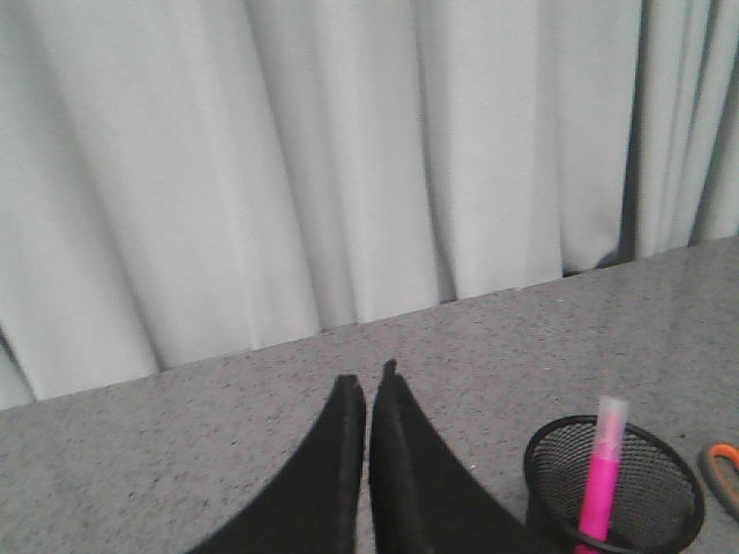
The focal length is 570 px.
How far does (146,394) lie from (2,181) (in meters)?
0.22

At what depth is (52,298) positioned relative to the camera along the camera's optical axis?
470 millimetres

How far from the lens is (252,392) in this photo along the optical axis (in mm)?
512

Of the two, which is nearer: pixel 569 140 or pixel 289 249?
pixel 289 249

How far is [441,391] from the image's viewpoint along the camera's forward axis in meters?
0.50

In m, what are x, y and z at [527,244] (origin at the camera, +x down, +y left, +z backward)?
(-0.010, -0.165, -0.602)

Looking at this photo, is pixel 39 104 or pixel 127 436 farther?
pixel 127 436

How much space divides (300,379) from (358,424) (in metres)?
0.45

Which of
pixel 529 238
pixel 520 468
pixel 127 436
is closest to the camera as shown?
pixel 520 468

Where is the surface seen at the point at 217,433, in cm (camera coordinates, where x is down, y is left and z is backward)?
(14.9, 12.6, -47.4)

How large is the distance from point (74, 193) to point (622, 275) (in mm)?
557

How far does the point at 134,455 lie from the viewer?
45.8 cm

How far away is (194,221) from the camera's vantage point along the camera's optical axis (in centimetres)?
50.0

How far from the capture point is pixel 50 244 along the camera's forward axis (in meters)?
0.45

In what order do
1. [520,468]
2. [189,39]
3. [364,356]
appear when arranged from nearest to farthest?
[189,39]
[520,468]
[364,356]

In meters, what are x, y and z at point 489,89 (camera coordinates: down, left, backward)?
(-0.148, -0.106, -0.513)

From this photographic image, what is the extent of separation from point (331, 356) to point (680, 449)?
0.30 metres

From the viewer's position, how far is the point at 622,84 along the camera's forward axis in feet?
1.94

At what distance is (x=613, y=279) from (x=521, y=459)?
0.946ft

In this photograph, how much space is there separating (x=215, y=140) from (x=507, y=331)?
332 mm

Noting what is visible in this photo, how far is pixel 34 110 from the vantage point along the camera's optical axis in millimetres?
412

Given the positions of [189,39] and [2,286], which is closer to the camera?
[189,39]

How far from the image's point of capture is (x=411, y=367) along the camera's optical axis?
0.53 metres
